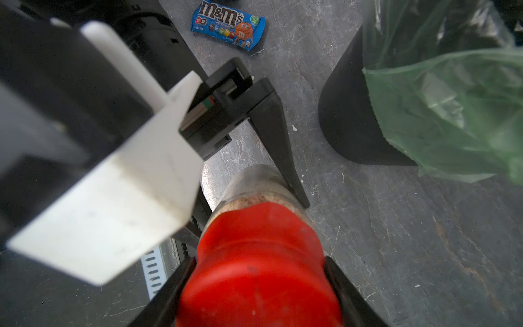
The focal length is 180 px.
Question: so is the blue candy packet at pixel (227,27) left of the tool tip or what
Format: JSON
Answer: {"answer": true}

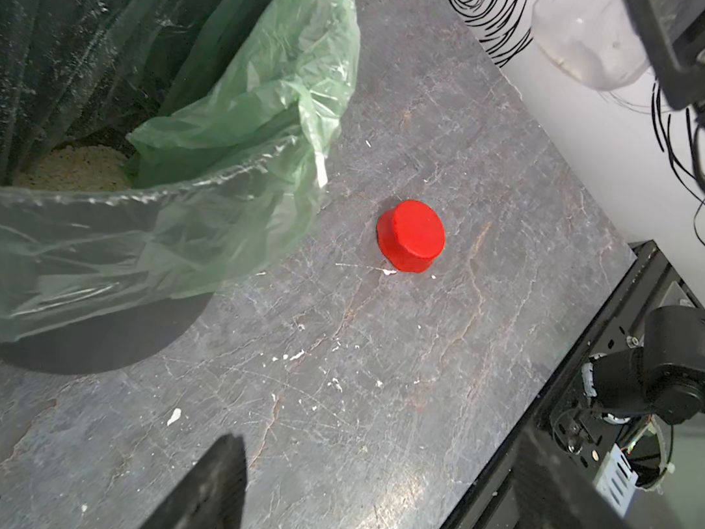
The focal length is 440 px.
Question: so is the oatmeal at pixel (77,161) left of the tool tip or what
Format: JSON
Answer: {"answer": true}

